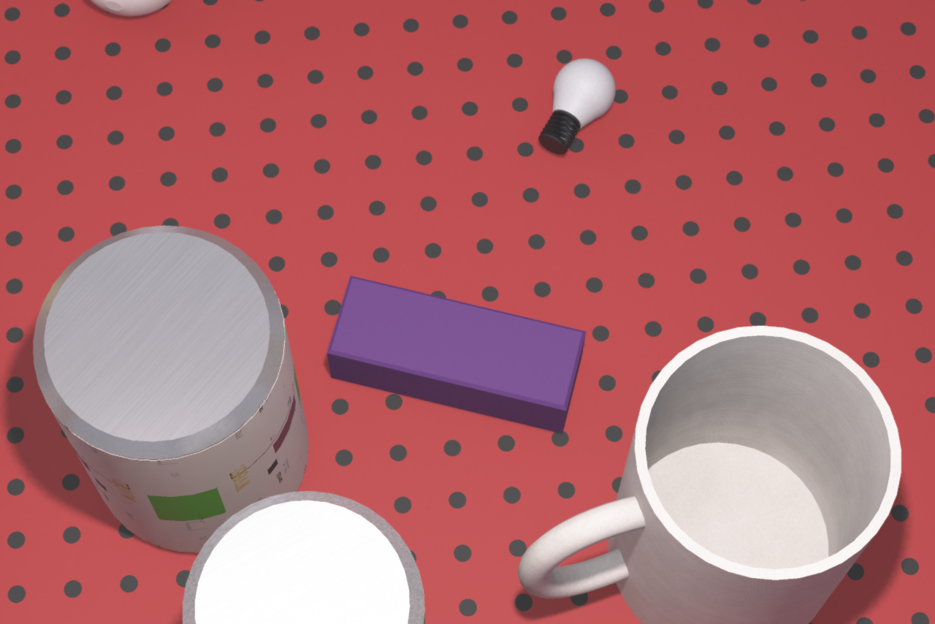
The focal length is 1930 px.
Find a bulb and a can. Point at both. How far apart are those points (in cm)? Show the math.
Bulb: at (577, 102), depth ≈ 69.7 cm
Can: at (172, 381), depth ≈ 55.8 cm
Offset across the image ≈ 15.8 cm
Depth offset = 69.7 - 55.8 = 13.9 cm
Total distance = √(offset across the image² + depth offset²) = √(15.8² + 13.9²) = 21.0 cm
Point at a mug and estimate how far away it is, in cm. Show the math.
Location: (739, 484)
Opposite edges: (634, 433), (836, 586)
Apparent size = √((836 - 634)² + (586 - 433)²) = 253 px
Physical size ≈ 7.8 cm
Distance from the camera = focal length × physical size / apparent size = 1930 × 7.8 / 253 = 59.5 cm
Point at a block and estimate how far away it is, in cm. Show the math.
Location: (456, 354)
Opposite edges: (335, 324), (575, 382)
Apparent size = √((575 - 335)² + (382 - 324)²) = 247 px
Physical size ≈ 8.4 cm
Distance from the camera = focal length × physical size / apparent size = 1930 × 8.4 / 247 = 65.6 cm
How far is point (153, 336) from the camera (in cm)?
56.4
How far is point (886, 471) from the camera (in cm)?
56.2
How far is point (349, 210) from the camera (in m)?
0.701
